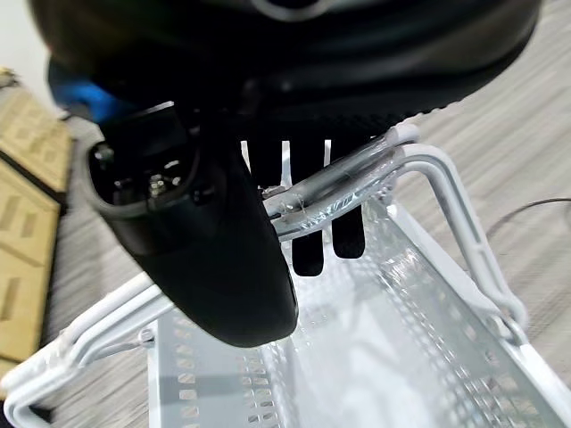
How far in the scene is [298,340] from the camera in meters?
0.353

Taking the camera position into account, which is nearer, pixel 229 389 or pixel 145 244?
pixel 145 244

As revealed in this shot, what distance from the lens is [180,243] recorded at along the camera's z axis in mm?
55

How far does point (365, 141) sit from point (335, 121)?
1.36 inches

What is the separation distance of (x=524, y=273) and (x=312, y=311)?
543mm

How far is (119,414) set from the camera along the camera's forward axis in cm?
76.6

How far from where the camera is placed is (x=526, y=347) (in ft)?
0.476

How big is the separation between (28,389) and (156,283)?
18.5 cm

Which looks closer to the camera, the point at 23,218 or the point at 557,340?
the point at 557,340

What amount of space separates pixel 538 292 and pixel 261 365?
0.617m

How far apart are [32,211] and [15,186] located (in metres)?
0.148

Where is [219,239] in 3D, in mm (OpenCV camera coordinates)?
(-14, 4, 58)

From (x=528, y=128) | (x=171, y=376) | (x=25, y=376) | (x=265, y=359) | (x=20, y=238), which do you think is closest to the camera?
(x=25, y=376)

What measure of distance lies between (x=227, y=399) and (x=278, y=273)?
0.256 metres

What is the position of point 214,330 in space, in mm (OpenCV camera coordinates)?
(-20, 31, 76)

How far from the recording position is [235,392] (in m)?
0.275

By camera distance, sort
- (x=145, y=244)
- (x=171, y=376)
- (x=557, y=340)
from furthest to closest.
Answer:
(x=557, y=340) > (x=171, y=376) > (x=145, y=244)

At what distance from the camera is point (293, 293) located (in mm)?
86

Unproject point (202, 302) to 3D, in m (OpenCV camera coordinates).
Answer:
(-0.021, 0.020, 0.068)

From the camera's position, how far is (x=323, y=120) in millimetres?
65

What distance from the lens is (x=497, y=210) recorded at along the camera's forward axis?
70.5 centimetres

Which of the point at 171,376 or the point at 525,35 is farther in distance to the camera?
the point at 171,376

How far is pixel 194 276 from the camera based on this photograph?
0.062 metres
